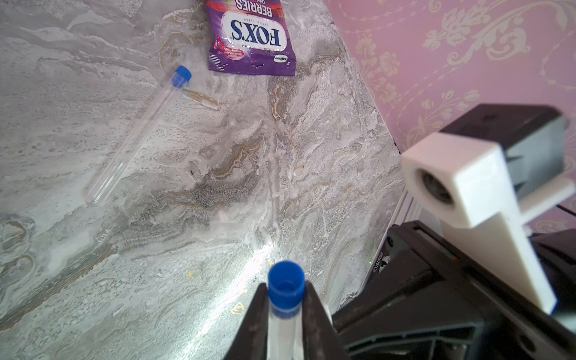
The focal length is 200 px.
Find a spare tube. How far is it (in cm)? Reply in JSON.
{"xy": [140, 131], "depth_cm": 21.1}
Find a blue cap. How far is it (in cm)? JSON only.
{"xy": [286, 281], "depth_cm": 8.7}
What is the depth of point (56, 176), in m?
0.176
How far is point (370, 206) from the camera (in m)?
0.417
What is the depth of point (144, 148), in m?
0.214
